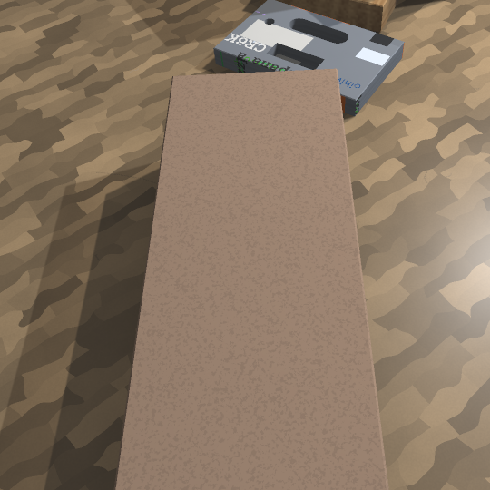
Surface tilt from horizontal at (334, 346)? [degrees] Approx. 0 degrees.
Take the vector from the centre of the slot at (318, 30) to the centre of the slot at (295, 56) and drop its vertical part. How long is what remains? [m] Approx. 0.03 m.
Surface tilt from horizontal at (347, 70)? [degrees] Approx. 0 degrees.
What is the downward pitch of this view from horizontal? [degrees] Approx. 53 degrees.
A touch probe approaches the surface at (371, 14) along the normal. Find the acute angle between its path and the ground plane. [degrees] Approx. 0 degrees.
